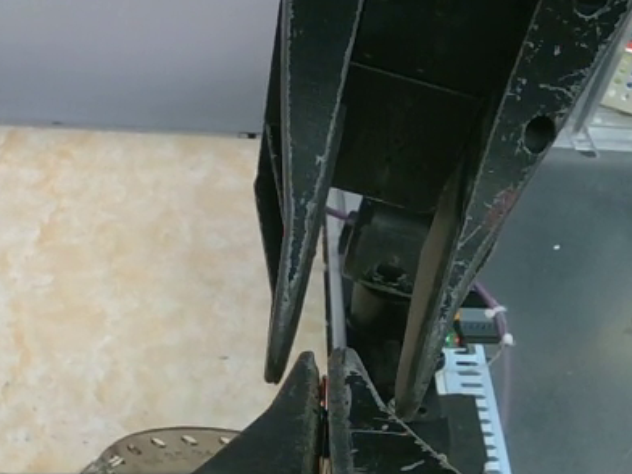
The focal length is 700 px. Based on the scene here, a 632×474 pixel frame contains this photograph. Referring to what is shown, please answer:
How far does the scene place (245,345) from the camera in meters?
0.57

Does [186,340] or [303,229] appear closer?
[303,229]

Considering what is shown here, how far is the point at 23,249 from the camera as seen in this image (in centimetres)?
62.2

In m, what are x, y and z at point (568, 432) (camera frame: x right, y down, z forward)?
(0.198, 0.154, 0.534)

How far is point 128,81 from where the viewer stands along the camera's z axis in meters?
0.77

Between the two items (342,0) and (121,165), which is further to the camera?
(121,165)

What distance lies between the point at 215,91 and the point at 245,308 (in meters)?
0.29

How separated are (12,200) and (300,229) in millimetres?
565

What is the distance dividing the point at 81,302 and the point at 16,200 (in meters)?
0.15

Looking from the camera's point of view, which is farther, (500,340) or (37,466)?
(500,340)

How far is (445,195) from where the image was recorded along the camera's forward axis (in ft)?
0.62

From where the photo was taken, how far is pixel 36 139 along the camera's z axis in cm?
72.8

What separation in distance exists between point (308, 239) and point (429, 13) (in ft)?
0.22

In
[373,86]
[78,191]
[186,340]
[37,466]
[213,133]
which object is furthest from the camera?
[213,133]

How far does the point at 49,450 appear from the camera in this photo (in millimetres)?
492

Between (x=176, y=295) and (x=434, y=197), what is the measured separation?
0.41 metres

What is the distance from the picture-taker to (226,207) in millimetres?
683

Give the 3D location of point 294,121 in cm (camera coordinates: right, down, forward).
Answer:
(-0.5, -2.9, 17.6)

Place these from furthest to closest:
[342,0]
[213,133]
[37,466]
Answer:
[213,133]
[37,466]
[342,0]

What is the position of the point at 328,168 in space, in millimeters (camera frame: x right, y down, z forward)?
(3, -17, 178)

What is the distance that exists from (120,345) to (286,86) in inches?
16.98

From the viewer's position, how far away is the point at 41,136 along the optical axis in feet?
2.40

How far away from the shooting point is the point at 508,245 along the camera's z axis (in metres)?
0.67
